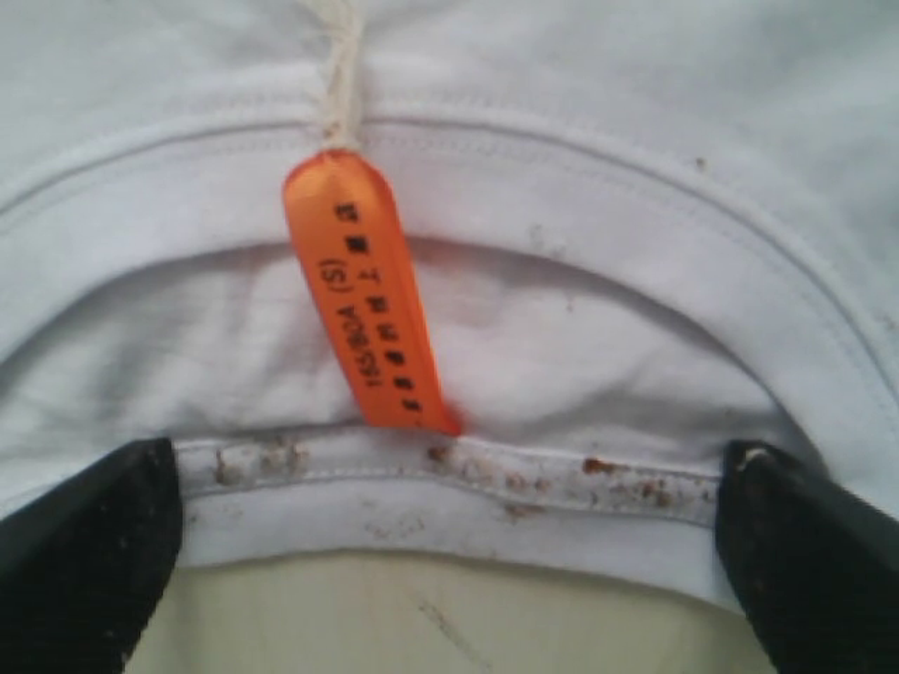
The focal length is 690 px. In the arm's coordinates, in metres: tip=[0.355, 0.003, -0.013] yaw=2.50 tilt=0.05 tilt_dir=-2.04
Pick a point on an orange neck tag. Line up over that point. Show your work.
Orange neck tag: at (351, 249)
Spot straight below the gripper: (456, 488)
Gap right in the picture: about -0.016 m
Gap up in the picture: about 0.044 m
Picture right, in the arm's axes = (cos(yaw), sin(yaw)) = (cos(2.50), sin(2.50)) = (-0.801, 0.598)
Picture up, in the arm's axes = (-sin(yaw), cos(yaw)) = (-0.598, -0.801)
Move = gap right * picture right + gap up * picture up = -0.016 * (-0.801, 0.598) + 0.044 * (-0.598, -0.801) = (-0.013, -0.045) m
Target = tip + move = (0.355, 0.003) + (-0.013, -0.045) = (0.342, -0.042) m
Length of the move = sqrt((-0.013)^2 + (-0.045)^2) = 0.047 m
Lined up to begin with (within 0.02 m)? 0.047 >= 0.02, so no
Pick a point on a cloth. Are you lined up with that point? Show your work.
Cloth: at (644, 188)
Spot straight below the gripper: (456, 488)
Gap right in the picture: about 0.028 m
Gap up in the picture: about 0.051 m
Picture right, in the arm's axes = (cos(yaw), sin(yaw)) = (cos(2.50), sin(2.50)) = (-0.801, 0.598)
Picture up, in the arm's axes = (-sin(yaw), cos(yaw)) = (-0.598, -0.801)
Move = gap right * picture right + gap up * picture up = 0.028 * (-0.801, 0.598) + 0.051 * (-0.598, -0.801) = (-0.053, -0.024) m
Target = tip + move = (0.355, 0.003) + (-0.053, -0.024) = (0.302, -0.021) m
Length of the move = sqrt((-0.053)^2 + (-0.024)^2) = 0.058 m
Lined up (within 0.02 m)? 0.058 >= 0.02, so no
